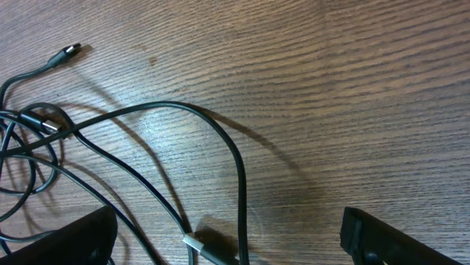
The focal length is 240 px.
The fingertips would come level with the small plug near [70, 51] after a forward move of 4 inches.
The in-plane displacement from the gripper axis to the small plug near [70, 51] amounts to 4 inches left and 2 inches up.
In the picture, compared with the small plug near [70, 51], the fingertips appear lower.
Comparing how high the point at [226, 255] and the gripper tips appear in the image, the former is lower.
